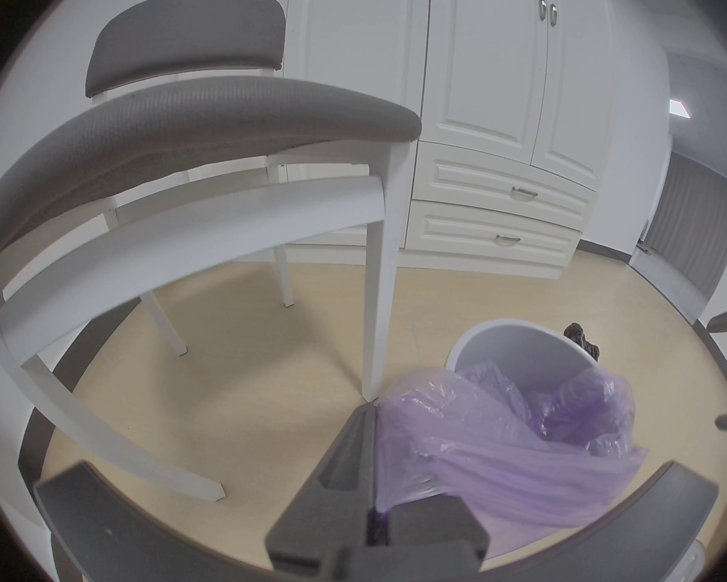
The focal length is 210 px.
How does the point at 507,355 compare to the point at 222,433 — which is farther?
the point at 222,433

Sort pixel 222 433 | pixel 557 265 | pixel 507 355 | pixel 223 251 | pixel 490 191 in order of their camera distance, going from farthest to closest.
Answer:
pixel 557 265, pixel 490 191, pixel 222 433, pixel 507 355, pixel 223 251

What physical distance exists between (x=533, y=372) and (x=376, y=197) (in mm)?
312

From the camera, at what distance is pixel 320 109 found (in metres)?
0.089

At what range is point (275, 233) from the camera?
5.16 inches

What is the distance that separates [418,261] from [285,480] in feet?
2.548

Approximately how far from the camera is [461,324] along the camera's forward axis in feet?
1.898

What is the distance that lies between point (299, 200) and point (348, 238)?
63.6cm

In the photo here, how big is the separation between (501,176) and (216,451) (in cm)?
103.0

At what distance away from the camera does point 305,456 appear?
0.996ft

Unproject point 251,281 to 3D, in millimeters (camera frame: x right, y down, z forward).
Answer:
(-403, -36, 723)

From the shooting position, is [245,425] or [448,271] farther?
[448,271]

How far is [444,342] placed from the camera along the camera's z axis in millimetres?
526

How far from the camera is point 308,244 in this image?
0.778 metres

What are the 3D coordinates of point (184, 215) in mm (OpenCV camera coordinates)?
(-95, -40, 91)

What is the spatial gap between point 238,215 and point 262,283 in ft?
2.198

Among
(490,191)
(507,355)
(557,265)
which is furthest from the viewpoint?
(557,265)

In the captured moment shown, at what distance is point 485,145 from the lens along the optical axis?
529mm

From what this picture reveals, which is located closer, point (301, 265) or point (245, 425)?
point (245, 425)

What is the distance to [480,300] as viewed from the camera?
0.669 metres

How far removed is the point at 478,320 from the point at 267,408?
604 millimetres

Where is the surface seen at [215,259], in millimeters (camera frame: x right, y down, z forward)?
(-86, -19, 110)

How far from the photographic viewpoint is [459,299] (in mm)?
675
